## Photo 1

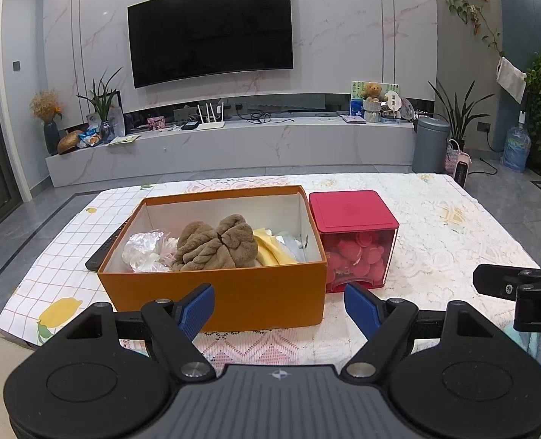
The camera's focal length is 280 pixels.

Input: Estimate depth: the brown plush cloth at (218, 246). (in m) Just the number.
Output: 0.359
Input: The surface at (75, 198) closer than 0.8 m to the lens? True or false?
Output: False
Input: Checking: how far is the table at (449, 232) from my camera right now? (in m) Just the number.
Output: 0.509
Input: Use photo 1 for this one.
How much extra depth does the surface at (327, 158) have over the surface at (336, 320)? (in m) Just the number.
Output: 1.482
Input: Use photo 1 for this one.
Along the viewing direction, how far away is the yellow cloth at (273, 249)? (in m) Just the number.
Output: 0.394
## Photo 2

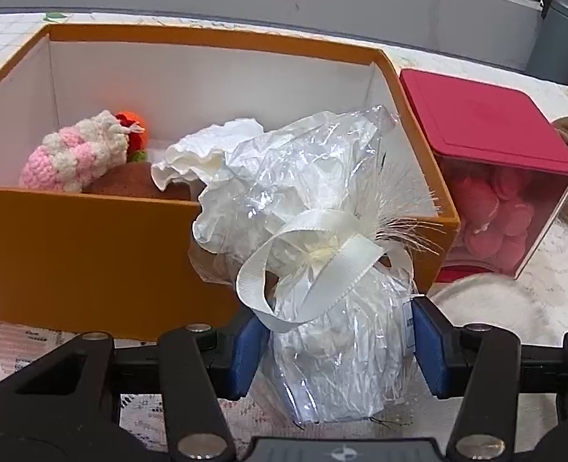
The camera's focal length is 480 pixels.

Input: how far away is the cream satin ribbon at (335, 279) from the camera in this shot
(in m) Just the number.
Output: 0.132
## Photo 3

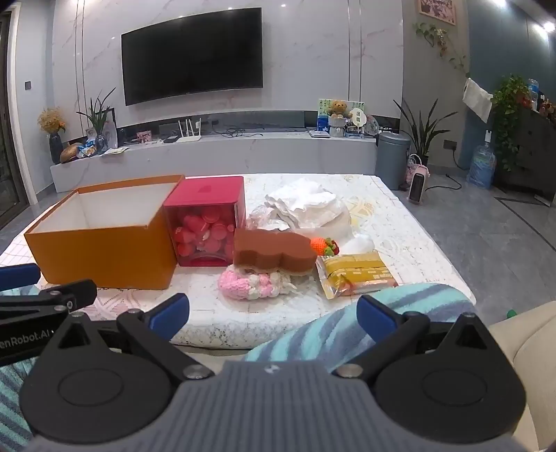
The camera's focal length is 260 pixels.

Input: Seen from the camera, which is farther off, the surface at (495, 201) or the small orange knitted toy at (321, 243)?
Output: surface at (495, 201)
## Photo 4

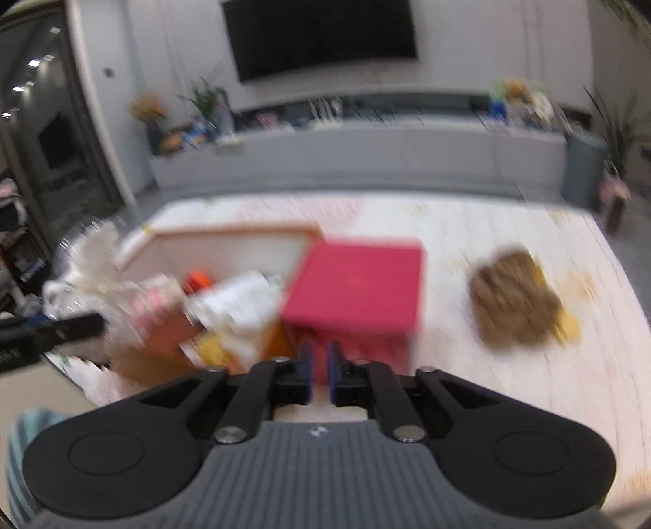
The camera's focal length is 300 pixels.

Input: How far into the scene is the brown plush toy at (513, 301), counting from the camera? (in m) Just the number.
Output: 0.291
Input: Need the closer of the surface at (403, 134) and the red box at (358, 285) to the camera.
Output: red box at (358, 285)
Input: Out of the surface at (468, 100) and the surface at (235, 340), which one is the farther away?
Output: surface at (468, 100)
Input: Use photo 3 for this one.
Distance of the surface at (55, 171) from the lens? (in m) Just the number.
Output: 1.802
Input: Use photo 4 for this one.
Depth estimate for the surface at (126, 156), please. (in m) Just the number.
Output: 2.031
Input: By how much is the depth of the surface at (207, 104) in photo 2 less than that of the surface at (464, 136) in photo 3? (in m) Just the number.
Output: 1.481
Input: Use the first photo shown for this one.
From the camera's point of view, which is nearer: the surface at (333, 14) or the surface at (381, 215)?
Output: surface at (381, 215)
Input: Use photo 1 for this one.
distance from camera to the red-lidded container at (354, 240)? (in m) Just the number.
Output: 0.374
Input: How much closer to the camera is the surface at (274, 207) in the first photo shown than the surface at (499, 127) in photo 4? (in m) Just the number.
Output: 0.813
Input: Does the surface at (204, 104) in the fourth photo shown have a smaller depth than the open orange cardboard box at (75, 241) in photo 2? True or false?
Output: False
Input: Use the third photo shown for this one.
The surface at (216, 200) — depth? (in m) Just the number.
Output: 0.365
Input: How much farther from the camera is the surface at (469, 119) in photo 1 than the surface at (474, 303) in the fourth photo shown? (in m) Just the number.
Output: 1.313
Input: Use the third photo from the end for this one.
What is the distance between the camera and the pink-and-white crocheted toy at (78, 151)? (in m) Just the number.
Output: 0.296
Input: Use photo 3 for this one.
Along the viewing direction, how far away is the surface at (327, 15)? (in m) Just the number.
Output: 1.414
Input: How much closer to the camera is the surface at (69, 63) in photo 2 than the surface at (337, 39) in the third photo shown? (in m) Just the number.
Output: 1.163
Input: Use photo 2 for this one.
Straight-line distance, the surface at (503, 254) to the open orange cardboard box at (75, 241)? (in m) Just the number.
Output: 0.288
